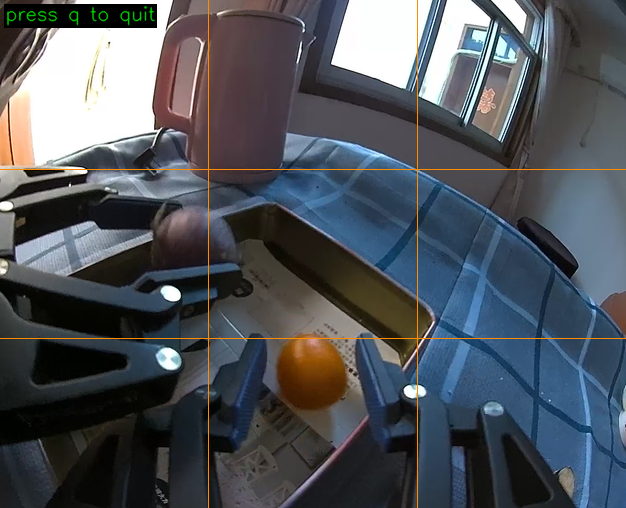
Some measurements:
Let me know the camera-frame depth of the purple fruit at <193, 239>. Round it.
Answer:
0.11 m.
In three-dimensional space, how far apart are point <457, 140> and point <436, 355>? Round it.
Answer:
1.68 m.
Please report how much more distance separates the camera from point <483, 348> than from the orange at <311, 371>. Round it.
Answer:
0.07 m.
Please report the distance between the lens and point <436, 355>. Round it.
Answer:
0.18 m.
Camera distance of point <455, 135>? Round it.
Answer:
1.38 m.
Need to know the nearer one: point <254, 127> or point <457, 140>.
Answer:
Point <254, 127>.
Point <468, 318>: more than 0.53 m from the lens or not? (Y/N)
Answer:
N.
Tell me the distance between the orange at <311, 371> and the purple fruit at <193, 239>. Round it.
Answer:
0.08 m.
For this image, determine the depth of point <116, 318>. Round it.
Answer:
0.06 m.
